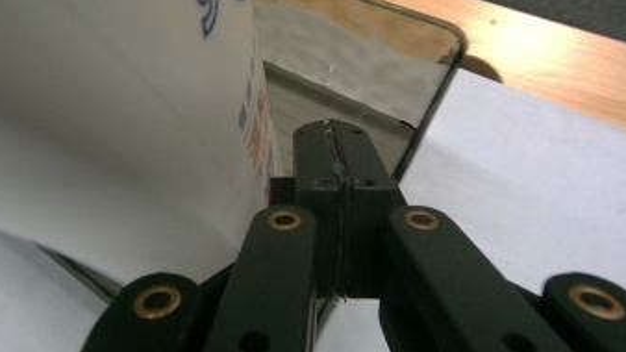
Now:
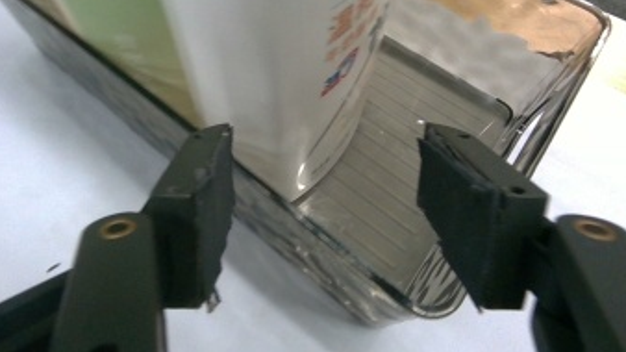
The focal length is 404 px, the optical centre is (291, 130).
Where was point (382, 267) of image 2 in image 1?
hidden
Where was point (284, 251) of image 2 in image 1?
hidden
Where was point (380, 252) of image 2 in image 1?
hidden
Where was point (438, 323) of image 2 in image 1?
out of view
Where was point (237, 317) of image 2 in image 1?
out of view
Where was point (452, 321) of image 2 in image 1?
out of view
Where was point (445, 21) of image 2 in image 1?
[332, 51]
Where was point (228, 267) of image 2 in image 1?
hidden
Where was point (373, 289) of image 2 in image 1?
out of view
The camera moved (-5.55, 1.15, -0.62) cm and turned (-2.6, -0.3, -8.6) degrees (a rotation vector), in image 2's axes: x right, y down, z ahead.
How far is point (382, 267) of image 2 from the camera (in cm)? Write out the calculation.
Match in image 1: hidden, so can't triangulate
Depth ≈ 18.8 cm
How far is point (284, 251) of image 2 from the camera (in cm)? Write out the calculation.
Match in image 1: hidden, so can't triangulate
Depth ≈ 18.1 cm
